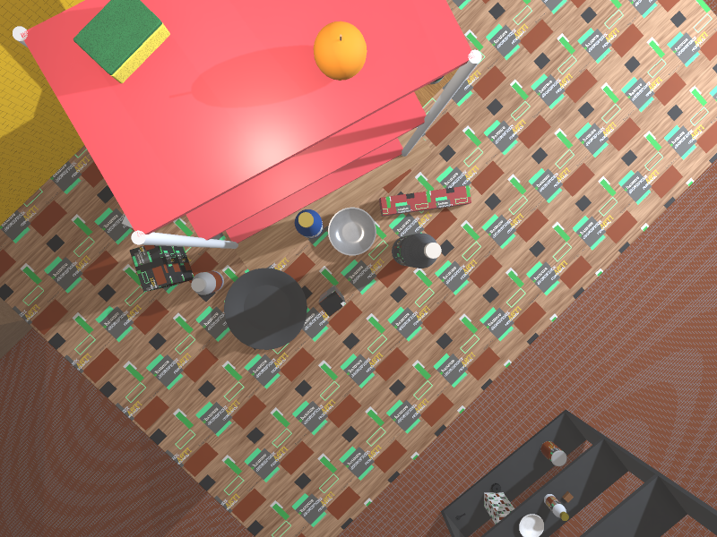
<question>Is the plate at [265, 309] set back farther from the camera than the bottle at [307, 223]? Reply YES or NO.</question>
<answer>YES</answer>
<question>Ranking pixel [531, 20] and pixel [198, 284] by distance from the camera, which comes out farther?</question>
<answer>pixel [531, 20]</answer>
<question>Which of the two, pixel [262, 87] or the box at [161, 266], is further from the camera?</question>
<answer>the box at [161, 266]</answer>
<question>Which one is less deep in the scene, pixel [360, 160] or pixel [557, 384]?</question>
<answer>pixel [360, 160]</answer>
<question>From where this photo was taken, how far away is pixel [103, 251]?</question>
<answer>1092mm</answer>
